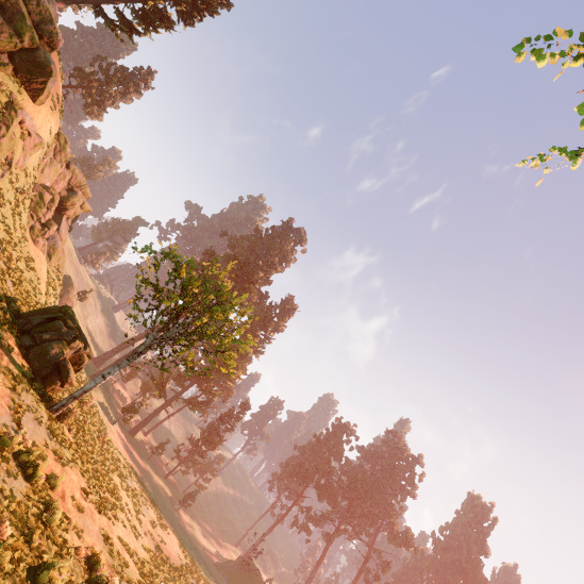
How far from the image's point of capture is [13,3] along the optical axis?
16826 millimetres

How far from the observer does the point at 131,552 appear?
15583 mm

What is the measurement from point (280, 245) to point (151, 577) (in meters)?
51.7

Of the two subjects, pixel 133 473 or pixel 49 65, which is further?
pixel 133 473

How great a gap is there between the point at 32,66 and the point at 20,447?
1971 cm

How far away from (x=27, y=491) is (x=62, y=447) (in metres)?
4.75

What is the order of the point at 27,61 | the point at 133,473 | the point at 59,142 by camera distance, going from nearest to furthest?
the point at 27,61 < the point at 59,142 < the point at 133,473

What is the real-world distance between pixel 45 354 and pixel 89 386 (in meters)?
2.25

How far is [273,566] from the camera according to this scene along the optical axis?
8030cm

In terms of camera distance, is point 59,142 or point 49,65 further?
point 59,142

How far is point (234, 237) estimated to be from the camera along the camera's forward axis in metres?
61.2

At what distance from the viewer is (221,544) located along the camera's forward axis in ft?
208

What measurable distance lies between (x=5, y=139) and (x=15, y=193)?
3670 mm

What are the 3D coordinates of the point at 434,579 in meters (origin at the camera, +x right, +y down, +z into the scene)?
(28.24, 56.28, 68.55)

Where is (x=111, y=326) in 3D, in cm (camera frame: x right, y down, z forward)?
(-4098, 745, 8005)

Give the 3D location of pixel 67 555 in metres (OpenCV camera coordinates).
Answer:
(-6.01, 7.06, 9.82)

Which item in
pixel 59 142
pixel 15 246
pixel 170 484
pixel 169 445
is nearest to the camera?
pixel 15 246

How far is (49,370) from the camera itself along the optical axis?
1575 centimetres

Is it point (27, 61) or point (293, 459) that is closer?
point (27, 61)

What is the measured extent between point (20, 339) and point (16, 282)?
6.84 metres

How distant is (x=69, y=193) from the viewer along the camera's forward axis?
95.2 feet

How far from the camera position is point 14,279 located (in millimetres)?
19626

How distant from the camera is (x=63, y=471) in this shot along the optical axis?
13.3 m
